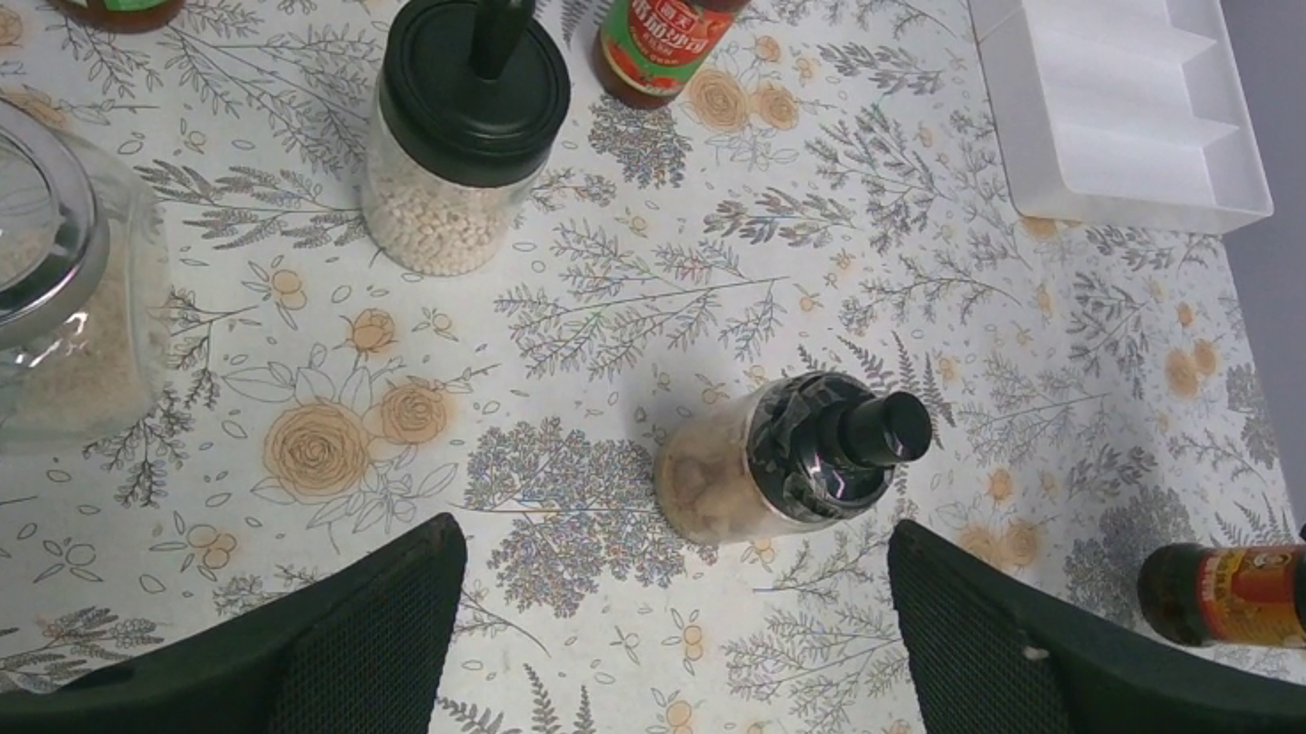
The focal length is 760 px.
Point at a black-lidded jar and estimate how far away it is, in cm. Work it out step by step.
Position in the image: (777, 465)
Endpoints: (774, 382), (811, 530)
Apparent size = √((811 − 774)² + (530 − 382)²) = 153 px
Real size ≈ 5.9 cm
Distance from the camera = focal length × real size / apparent size = 760 × 5.9 / 153 = 29.3 cm
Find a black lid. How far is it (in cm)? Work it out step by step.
Position in the image: (474, 93)
Endpoints: (378, 93), (569, 93)
Apparent size = 569 − 378 = 191 px
Real size ≈ 6.3 cm
Distance from the camera = focal length × real size / apparent size = 760 × 6.3 / 191 = 25.1 cm
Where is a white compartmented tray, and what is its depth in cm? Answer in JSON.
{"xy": [1115, 93], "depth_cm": 62.7}
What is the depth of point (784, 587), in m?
0.395
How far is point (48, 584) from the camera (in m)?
0.262
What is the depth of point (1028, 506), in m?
0.488
